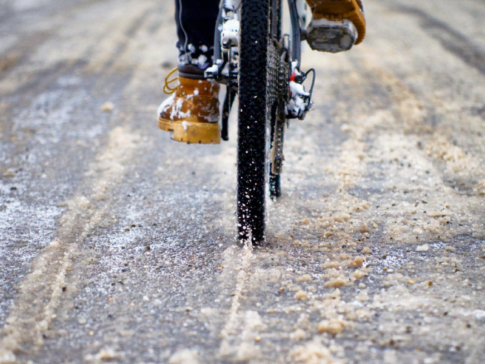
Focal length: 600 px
Identify whichever of the bicycle pedal and the spot at pixel column 189, row 193 lies farther from the camera.
=> The spot at pixel column 189, row 193, by depth.
depth of the boot sole near column 191, row 131
(Unit: centimeters)
=> 124.8 centimetres from the camera.
Please give distance of the bicycle pedal near column 331, row 35 from the boot sole near column 191, row 131. (Unit: centimeters)
=> I get 34.0 centimetres.
